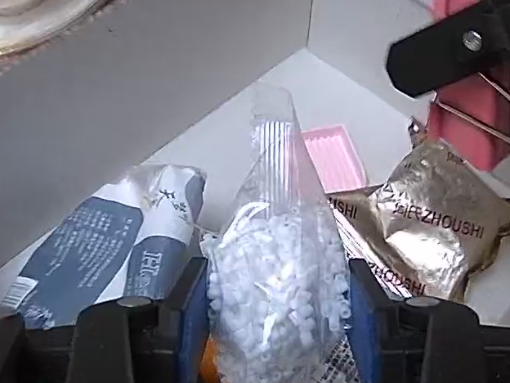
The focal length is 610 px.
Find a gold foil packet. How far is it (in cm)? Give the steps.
Pixel: (436, 225)
Edges: (394, 169), (486, 267)
Size in the image = √((486 − 394)² + (267 − 169)²) = 134 px
True size ≈ 6.7 cm
Distance = focal length × true size / size in the image = 610 × 6.7 / 134 = 30.5 cm
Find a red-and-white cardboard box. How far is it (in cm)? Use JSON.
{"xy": [304, 3], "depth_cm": 37.6}
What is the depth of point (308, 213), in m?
0.144
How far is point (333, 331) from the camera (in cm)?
13.2
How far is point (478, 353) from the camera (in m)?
0.083
